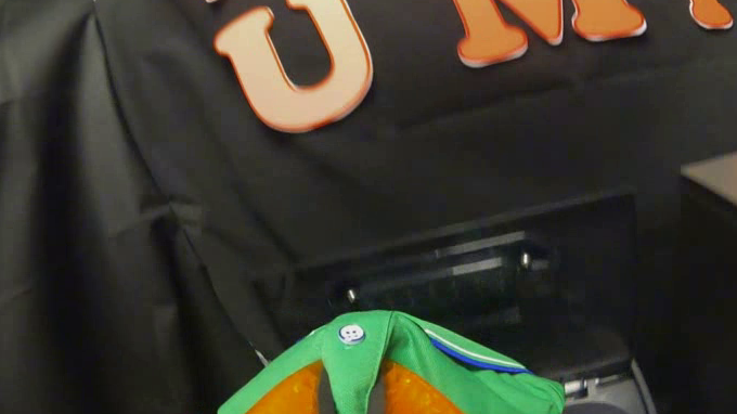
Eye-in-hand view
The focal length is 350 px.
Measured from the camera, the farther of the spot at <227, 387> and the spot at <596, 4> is the spot at <227, 387>.
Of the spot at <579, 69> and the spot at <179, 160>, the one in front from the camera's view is the spot at <579, 69>.
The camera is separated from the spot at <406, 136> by 0.646 metres.
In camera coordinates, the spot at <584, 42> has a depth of 0.491 metres.
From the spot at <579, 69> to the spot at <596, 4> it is 0.172 metres.
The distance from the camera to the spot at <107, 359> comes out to 0.512 metres.
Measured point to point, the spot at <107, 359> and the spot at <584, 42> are 1.156 metres apart.
